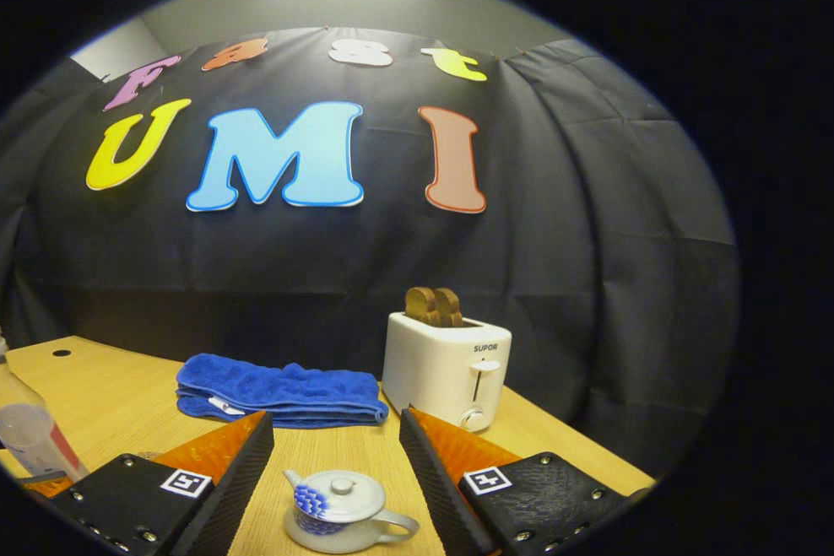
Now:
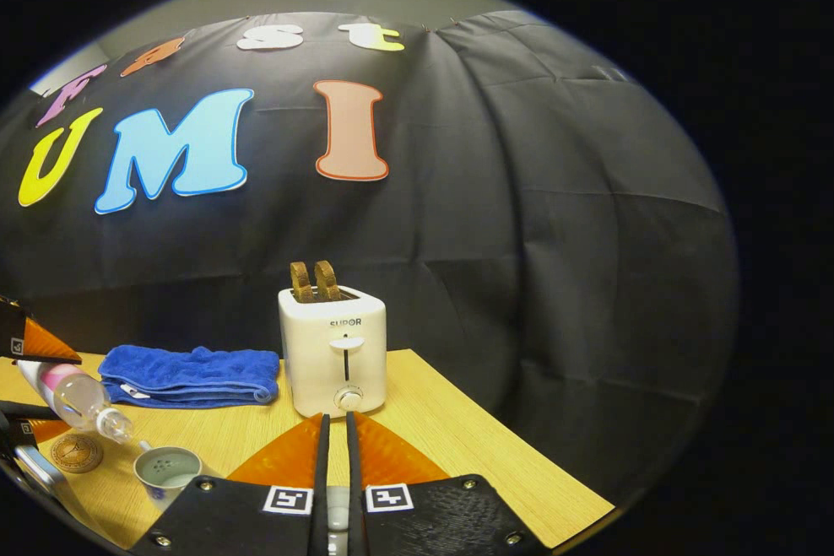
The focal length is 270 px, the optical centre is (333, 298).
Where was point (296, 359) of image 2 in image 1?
[433, 379]
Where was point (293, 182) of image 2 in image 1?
[398, 206]
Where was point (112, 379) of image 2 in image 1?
[196, 390]
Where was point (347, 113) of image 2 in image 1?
[450, 143]
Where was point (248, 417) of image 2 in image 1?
[362, 437]
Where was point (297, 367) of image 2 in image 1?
[432, 387]
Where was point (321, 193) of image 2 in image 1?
[424, 220]
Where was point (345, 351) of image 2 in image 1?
[479, 373]
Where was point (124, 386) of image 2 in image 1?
[213, 400]
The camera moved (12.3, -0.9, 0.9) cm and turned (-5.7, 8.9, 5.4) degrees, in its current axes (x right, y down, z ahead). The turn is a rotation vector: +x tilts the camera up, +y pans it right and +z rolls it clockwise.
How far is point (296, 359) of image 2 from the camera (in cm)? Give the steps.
Match in image 1: (433, 379)
Lens distortion: too large to triangulate
Depth ~ 30.7 cm
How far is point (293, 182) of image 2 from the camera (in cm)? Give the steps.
Match in image 1: (398, 206)
Lens distortion: too large to triangulate
Depth ~ 48.6 cm
